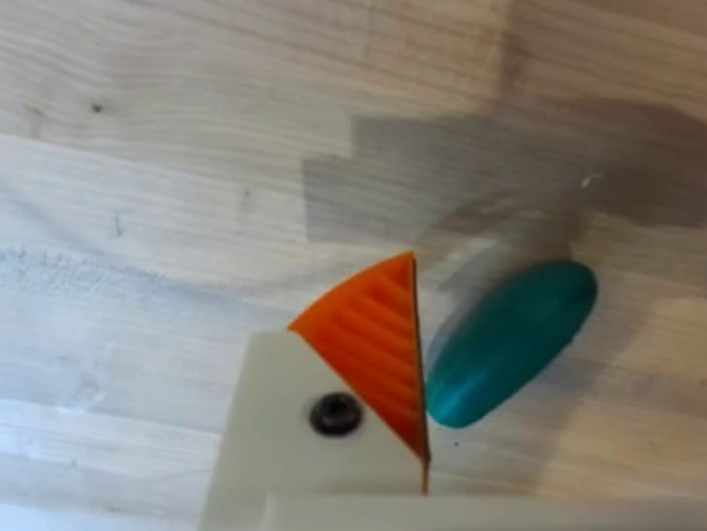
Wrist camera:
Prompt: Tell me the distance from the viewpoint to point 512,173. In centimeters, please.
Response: It's roughly 20.5 cm from the lens.

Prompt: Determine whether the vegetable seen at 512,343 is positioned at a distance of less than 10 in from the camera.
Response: yes

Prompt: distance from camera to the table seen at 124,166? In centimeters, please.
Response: 22.1 cm from the camera.

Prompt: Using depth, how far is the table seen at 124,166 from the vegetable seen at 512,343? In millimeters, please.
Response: ~144 mm

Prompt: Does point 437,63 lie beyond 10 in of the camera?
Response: no

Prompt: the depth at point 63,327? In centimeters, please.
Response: Around 26.3 cm.

